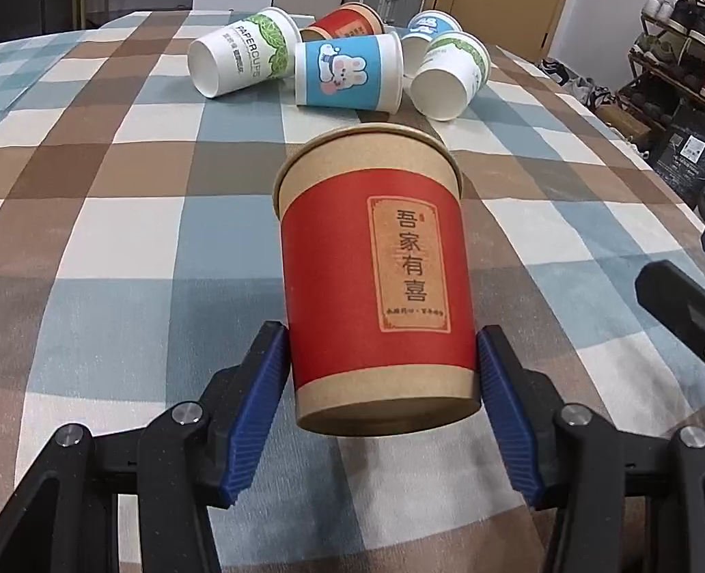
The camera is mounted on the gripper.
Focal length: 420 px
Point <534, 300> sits 0.253 m from the camera.
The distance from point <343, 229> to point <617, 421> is 0.192 m.
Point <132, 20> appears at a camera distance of 0.529 m.
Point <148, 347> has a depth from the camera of 0.187 m.
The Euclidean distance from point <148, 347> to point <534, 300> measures 0.225 m.
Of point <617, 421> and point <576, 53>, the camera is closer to point <617, 421>.
